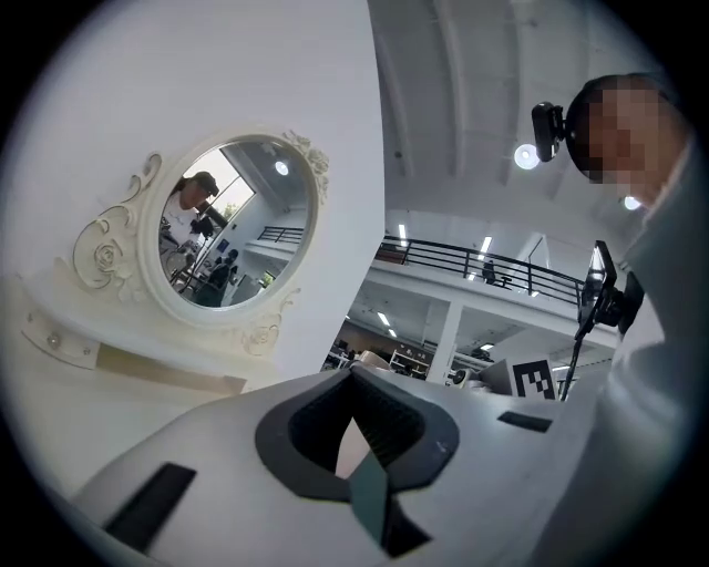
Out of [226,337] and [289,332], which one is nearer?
[226,337]

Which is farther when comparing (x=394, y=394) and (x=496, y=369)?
(x=496, y=369)

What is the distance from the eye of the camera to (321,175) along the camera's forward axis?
56.8cm

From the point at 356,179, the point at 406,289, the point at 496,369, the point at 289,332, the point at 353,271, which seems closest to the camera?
the point at 496,369

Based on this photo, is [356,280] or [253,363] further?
[356,280]

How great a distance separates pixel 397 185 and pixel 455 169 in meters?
1.646

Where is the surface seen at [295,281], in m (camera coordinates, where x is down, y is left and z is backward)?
(-0.007, 0.226, -0.618)

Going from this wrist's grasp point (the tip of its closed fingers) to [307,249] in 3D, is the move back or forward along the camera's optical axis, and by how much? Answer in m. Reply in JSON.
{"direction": "forward", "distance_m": 0.520}

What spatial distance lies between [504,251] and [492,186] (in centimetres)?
214.6

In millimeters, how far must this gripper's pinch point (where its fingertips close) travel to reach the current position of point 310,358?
899

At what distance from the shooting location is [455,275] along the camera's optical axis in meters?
3.070

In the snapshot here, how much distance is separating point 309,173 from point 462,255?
3.738 meters

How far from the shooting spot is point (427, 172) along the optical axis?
3.725 metres

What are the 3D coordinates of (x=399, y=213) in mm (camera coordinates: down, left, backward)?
(-2250, -1425, -5007)

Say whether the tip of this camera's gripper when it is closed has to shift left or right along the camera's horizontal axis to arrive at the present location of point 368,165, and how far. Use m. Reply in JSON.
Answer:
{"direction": "right", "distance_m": 0.074}

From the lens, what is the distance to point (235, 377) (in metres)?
0.424

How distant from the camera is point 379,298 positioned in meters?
4.409

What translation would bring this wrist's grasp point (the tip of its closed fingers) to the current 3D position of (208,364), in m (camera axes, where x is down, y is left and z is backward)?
(0.193, 0.447, -0.271)

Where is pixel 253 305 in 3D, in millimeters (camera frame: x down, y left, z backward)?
(72, 337, -506)

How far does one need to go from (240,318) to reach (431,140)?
4.975m

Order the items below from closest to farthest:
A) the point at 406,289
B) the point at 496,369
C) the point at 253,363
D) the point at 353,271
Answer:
the point at 496,369 < the point at 253,363 < the point at 353,271 < the point at 406,289

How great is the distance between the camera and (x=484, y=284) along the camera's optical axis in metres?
2.570

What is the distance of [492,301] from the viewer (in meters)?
2.429

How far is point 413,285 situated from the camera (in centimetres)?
296.3

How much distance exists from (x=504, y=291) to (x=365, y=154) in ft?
10.406

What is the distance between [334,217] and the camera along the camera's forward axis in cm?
72.0

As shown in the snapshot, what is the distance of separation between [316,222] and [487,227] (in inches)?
211.56
